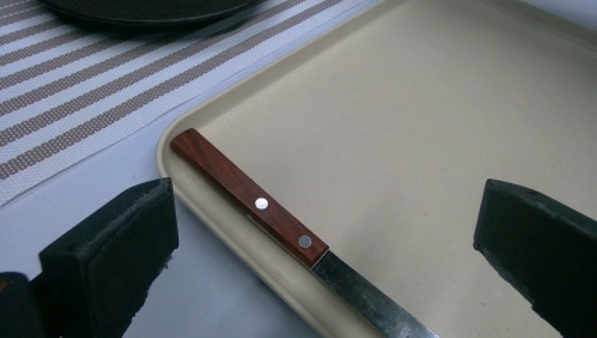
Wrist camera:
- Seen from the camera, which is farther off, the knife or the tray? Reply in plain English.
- The tray is the farther one.
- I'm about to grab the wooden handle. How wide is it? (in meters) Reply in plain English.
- Just about 0.013 m.
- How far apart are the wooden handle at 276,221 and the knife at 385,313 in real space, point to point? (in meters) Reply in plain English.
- 0.061 m or so.
